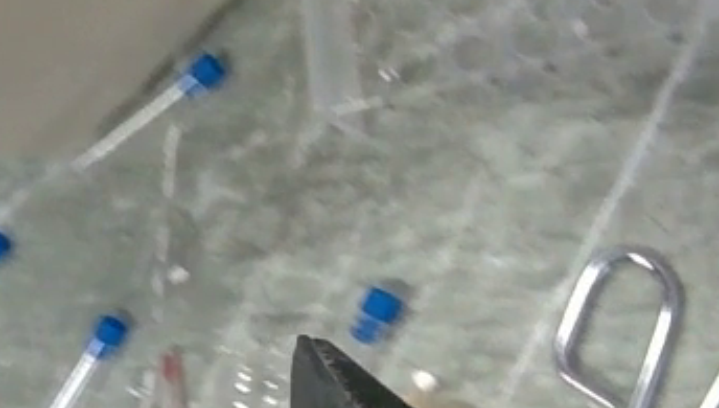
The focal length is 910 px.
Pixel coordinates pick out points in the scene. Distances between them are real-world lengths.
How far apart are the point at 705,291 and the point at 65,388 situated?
0.832 feet

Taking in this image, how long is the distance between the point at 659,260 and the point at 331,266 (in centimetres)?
11.1

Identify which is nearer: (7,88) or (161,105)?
(7,88)

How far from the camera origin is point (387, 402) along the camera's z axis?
0.375 ft

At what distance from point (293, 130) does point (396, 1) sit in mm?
62

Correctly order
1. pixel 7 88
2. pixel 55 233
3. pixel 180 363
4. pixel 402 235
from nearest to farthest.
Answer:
pixel 7 88, pixel 402 235, pixel 180 363, pixel 55 233

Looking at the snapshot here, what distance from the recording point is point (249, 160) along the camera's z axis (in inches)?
14.54

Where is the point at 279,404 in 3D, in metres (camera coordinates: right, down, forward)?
(-0.032, 0.077, 0.348)

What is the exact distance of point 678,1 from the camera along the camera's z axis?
1.047 feet

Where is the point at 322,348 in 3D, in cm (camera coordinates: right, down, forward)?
(-0.6, 2.2, 13.8)

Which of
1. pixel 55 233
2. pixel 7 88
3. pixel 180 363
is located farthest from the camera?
pixel 55 233

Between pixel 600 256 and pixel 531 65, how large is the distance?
0.069 metres

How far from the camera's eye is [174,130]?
38.5cm

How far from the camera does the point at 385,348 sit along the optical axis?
1.106 ft

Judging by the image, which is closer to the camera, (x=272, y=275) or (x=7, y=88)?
(x=7, y=88)

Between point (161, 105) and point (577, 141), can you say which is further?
point (161, 105)

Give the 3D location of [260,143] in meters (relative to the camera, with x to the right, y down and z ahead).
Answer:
(-0.041, -0.025, 0.369)

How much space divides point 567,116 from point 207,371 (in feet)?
0.542

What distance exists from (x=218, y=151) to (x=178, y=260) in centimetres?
4.8

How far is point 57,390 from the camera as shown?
389 millimetres

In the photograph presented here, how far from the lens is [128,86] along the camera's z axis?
0.373m

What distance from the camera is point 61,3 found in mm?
294

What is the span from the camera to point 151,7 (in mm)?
337
